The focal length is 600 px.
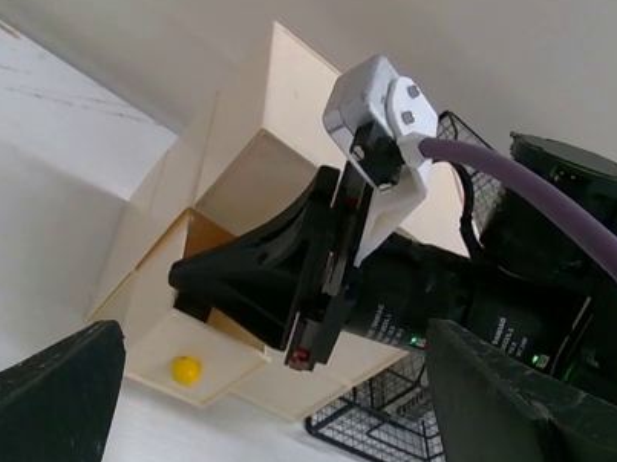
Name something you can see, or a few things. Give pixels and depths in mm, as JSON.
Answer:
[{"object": "yellow ball", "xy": [186, 369], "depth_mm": 369}]

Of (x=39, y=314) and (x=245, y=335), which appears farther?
(x=39, y=314)

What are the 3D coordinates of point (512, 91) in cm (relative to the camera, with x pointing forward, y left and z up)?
(74.4, -24.7, 16.9)

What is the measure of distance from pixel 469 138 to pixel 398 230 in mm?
392

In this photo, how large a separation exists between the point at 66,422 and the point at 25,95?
577mm

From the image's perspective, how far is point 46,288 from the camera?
0.481m

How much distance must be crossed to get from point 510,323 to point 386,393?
41.8 centimetres

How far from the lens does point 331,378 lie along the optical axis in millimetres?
530

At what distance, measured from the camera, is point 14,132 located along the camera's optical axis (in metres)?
0.565

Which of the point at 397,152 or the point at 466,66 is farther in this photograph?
the point at 466,66

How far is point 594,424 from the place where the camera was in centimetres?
8.1

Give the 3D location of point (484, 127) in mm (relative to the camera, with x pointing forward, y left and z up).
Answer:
(776, -224, 131)

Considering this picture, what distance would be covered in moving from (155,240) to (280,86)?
141mm

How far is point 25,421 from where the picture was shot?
0.309 feet

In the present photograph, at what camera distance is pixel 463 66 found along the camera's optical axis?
723 mm

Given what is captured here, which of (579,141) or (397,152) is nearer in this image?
(397,152)

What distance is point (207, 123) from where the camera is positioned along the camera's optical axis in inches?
19.29

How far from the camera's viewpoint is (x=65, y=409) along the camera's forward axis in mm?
110
